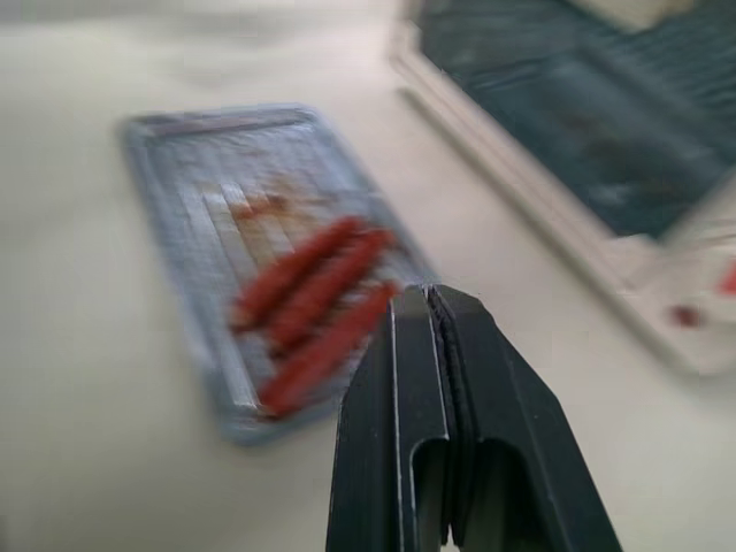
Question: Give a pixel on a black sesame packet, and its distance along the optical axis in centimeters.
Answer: No black sesame packet in view, so I can't say.

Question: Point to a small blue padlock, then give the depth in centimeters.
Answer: I can't spot any small blue padlock.

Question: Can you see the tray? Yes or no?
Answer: Yes.

